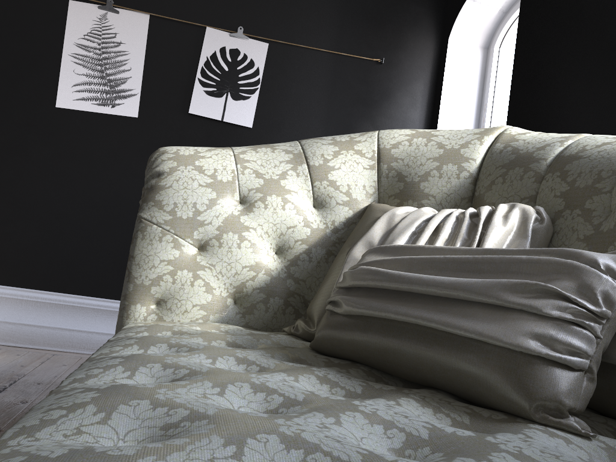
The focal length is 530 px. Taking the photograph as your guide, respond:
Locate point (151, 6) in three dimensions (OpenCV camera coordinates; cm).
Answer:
(-97, -145, 331)

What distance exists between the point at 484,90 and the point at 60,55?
2.74 m

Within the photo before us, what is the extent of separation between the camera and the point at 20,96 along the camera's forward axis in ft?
10.2

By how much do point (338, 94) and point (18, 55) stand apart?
76.9 inches

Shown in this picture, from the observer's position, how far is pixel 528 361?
638mm

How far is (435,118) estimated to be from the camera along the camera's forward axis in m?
3.66

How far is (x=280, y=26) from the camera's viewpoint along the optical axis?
3491 millimetres

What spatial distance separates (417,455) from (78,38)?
3393mm

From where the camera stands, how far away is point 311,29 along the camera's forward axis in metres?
3.54

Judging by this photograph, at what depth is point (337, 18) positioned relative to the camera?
3.59 metres

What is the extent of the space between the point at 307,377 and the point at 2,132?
3048 millimetres

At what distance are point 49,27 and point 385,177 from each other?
2610mm

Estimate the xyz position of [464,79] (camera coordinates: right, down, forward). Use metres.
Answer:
(1.08, -1.12, 3.68)

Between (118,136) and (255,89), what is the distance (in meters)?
0.90

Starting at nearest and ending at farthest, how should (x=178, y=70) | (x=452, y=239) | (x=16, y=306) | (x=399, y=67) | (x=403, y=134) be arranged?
1. (x=452, y=239)
2. (x=403, y=134)
3. (x=16, y=306)
4. (x=178, y=70)
5. (x=399, y=67)

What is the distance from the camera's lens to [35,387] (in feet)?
7.26

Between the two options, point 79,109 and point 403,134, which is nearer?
point 403,134

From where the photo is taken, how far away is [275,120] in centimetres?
346

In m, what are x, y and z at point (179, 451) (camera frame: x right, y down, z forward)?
(-0.09, 0.14, 0.37)

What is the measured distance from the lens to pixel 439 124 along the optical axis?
362 cm

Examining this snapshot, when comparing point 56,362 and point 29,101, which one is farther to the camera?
point 29,101

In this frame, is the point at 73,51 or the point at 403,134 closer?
the point at 403,134

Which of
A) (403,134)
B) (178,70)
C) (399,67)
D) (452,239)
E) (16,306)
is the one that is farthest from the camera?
(399,67)
